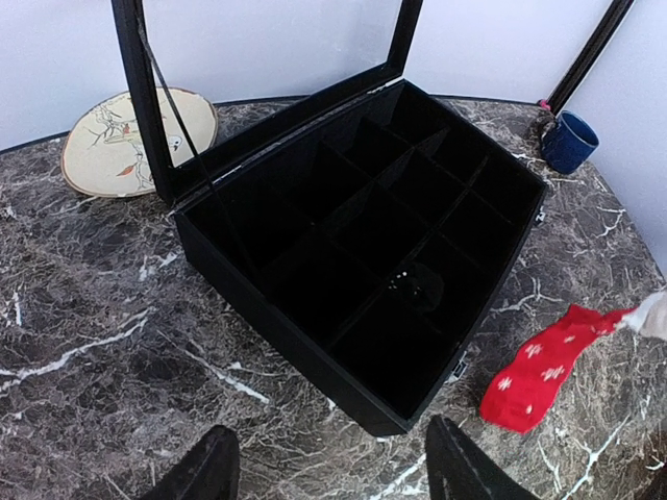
**Question:** Which is closer: point (223, 444), point (28, 372)?
**Answer:** point (223, 444)

**Question:** Which is closer: point (166, 16), point (176, 59)?
**Answer:** point (166, 16)

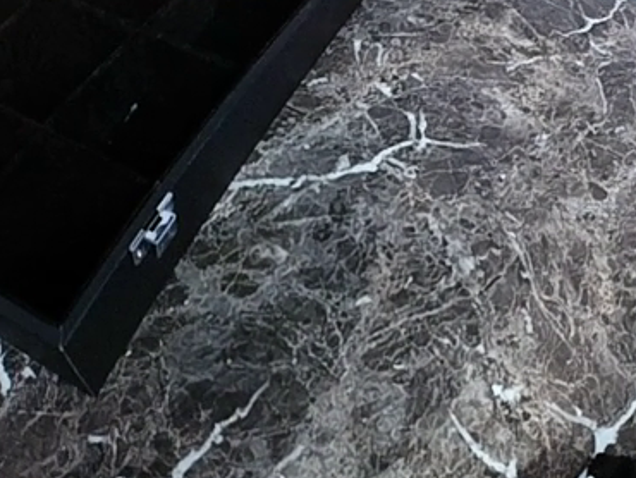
**Question:** Which is closer: point (583, 399), point (501, 169)?
**Answer:** point (583, 399)

**Question:** Which is closer: point (269, 164), point (189, 411)?
**Answer:** point (189, 411)

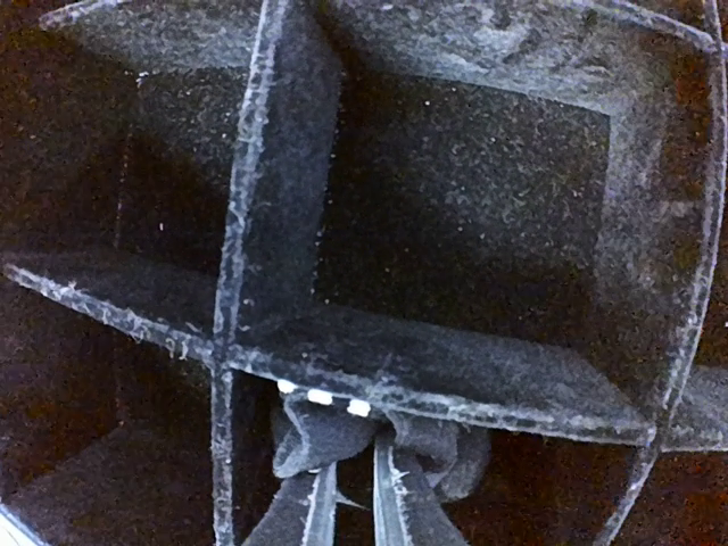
**Question:** Which is closer: point (230, 527), point (199, 287)?
**Answer:** point (230, 527)

**Question:** Which is closer: point (303, 346), point (519, 325)?
**Answer:** point (303, 346)

